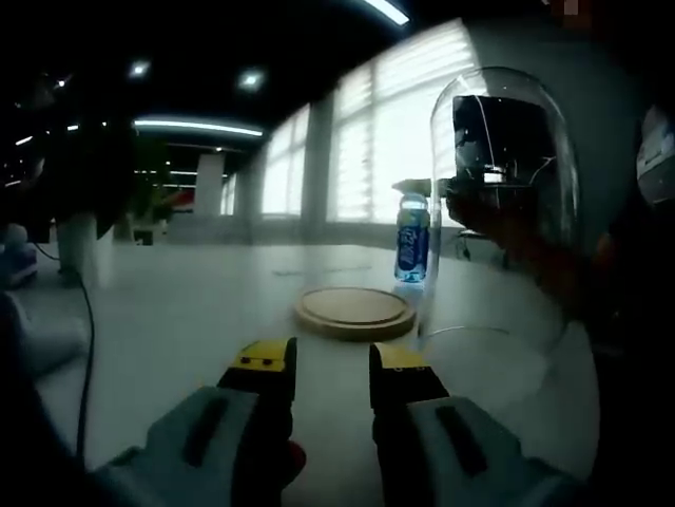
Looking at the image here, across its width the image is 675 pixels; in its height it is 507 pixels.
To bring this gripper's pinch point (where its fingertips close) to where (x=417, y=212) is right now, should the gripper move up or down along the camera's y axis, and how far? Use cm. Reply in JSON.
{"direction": "up", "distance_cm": 12.3}

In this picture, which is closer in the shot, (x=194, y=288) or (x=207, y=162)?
(x=194, y=288)

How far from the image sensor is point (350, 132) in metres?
2.087

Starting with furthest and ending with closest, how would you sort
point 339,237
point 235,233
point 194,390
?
point 339,237 → point 235,233 → point 194,390

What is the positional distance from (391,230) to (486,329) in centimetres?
151.4

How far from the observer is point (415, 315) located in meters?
0.284

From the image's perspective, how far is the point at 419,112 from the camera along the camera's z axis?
1.456 m

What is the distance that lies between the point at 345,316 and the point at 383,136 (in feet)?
6.115

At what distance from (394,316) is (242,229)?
1063 millimetres

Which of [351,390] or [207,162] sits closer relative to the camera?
[351,390]

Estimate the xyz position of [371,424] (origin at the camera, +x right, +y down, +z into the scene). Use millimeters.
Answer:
(18, 118, 116)

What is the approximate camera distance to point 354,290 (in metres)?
0.380

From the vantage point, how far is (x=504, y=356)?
7.09 inches

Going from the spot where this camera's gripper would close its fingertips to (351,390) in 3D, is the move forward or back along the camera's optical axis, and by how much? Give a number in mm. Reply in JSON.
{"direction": "forward", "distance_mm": 31}

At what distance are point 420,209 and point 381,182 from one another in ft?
4.826

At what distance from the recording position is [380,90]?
174.2cm

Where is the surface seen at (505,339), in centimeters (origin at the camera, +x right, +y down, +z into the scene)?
(20.8, 11.8, 21.6)

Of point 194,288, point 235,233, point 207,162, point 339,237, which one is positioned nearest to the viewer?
point 194,288

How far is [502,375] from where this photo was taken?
14.8 cm

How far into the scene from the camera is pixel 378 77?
5.721 feet

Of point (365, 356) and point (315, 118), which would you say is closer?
point (365, 356)

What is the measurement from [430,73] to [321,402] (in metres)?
2.054

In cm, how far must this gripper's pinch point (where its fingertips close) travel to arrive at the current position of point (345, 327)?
12.2

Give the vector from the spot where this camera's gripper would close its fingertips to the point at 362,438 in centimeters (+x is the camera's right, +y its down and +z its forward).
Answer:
(1.3, 6.8, -2.3)

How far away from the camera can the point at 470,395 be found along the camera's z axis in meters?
0.131

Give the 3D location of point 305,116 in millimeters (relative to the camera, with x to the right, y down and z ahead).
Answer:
(-564, -1871, 2773)

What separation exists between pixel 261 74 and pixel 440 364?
330.6 cm
